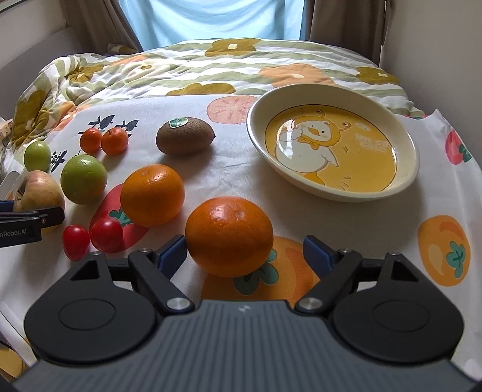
Query: Which way would a fan aimed from the kiwi at the red tomato at [76, 240] push the air, right or left as seen by the camera?
Result: Left
Query: Which direction, right or left, in the image should the kiwi be carried to place it onto the red tomato at [76, 240]?
Result: Left
